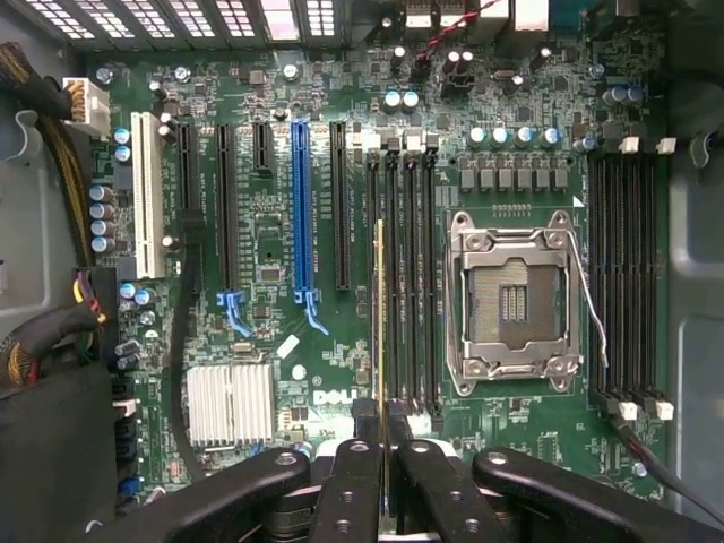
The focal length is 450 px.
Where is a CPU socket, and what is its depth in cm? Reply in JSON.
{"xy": [511, 277], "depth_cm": 24.7}
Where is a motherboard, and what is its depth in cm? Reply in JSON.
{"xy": [421, 225], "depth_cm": 24.6}
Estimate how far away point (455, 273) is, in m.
0.25
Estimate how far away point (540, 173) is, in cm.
24.2
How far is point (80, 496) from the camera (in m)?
0.19
